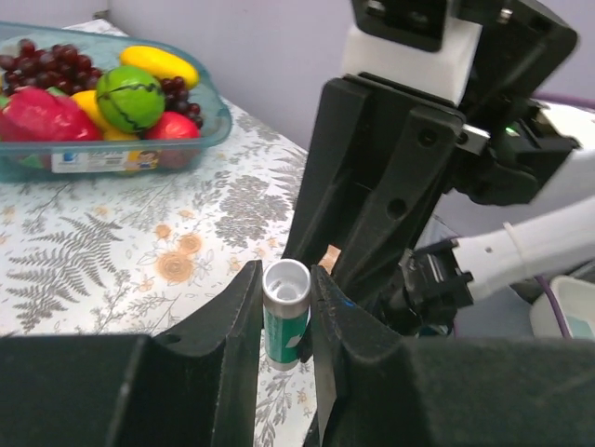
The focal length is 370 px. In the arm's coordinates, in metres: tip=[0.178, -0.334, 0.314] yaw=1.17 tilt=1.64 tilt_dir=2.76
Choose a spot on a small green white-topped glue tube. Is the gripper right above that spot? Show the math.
Small green white-topped glue tube: at (285, 278)
Where the gripper would land: (286, 271)
Offset right in the image ≈ -0.001 m
Offset up in the image ≈ -0.007 m
Image right, in the arm's axes = (cos(yaw), sin(yaw)) = (cos(1.17), sin(1.17)) = (0.390, 0.921)
Image up, in the arm's axes = (-sin(yaw), cos(yaw)) = (-0.921, 0.390)
Move = offset right · image right + offset up · image up = -0.001 · (0.390, 0.921) + (-0.007) · (-0.921, 0.390) = (0.006, -0.004) m
Goal = tip + move = (0.178, -0.334) + (0.006, -0.004) = (0.184, -0.338) m
Length of the move = √(0.006² + (-0.004)²) = 0.007 m
Lined up (within 0.02 m)? 0.007 < 0.02, so yes
